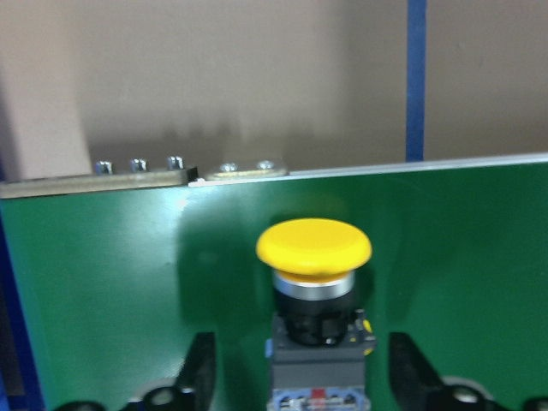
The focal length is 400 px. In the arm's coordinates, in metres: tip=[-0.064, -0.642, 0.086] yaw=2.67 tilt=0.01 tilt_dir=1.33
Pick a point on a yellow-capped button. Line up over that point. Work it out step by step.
Yellow-capped button: at (317, 248)
Going straight down, the gripper lands at: (307, 349)
Offset right in the image ≈ 0.003 m
Offset up in the image ≈ 0.045 m
Image right, in the arm's axes = (cos(yaw), sin(yaw)) = (cos(2.67), sin(2.67)) = (-0.891, 0.454)
Image up, in the arm's axes = (-sin(yaw), cos(yaw)) = (-0.454, -0.891)
Move = offset right * image right + offset up * image up = 0.003 * (-0.891, 0.454) + 0.045 * (-0.454, -0.891) = (-0.023, -0.039) m
Goal = tip + move = (-0.064, -0.642) + (-0.023, -0.039) = (-0.087, -0.681) m
Length of the move = sqrt((-0.023)^2 + (-0.039)^2) = 0.045 m
Already lined up (within 0.02 m)? 0.045 >= 0.02, so no
